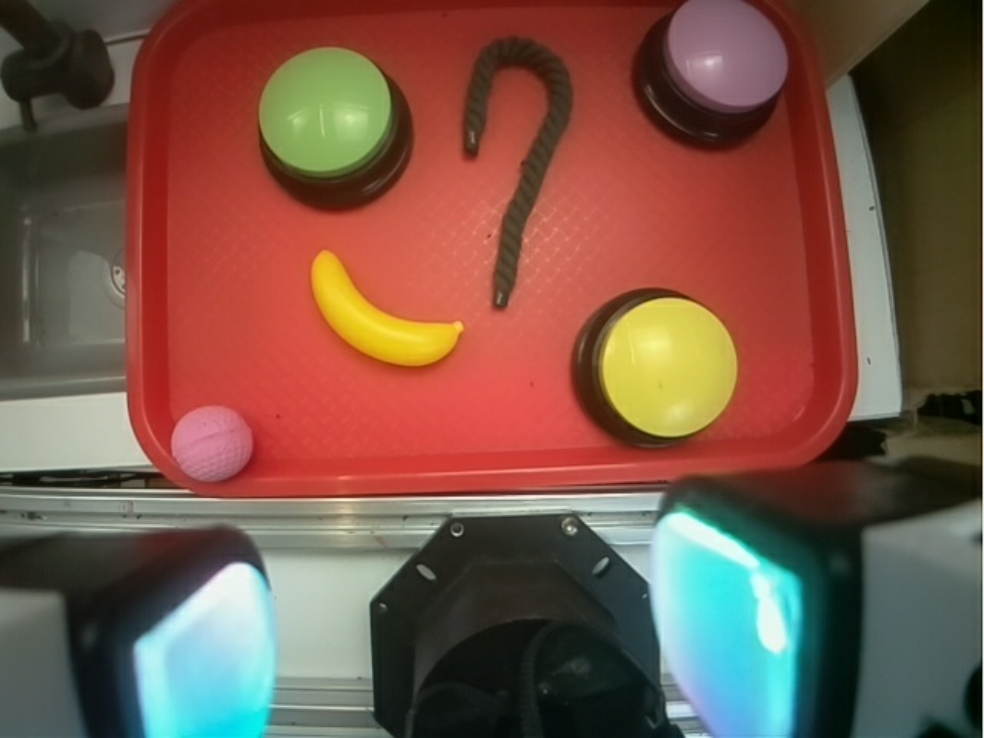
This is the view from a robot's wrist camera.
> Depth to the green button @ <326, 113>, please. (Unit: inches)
~10.5 inches
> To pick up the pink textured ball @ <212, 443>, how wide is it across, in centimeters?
~4.1 centimeters
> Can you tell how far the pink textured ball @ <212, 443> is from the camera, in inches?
~10.5 inches
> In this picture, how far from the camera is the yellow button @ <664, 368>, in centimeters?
~26.1 centimeters
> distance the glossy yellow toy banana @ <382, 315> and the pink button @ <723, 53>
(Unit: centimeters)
~24.8 centimeters
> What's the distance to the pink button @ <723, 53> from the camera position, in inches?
~10.9 inches
